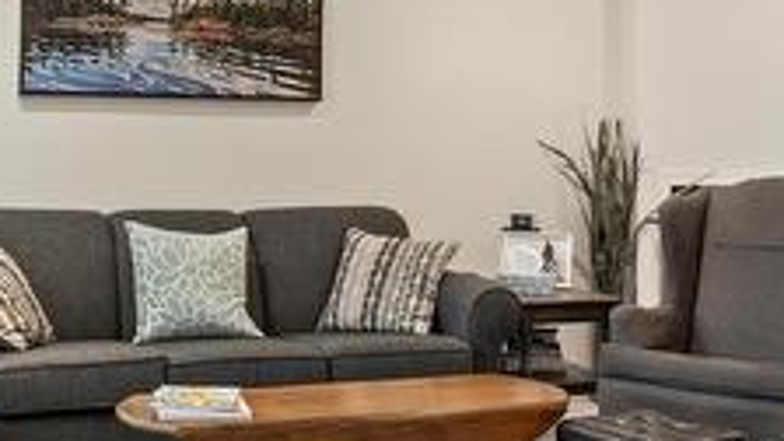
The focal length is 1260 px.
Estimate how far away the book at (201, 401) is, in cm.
329.0
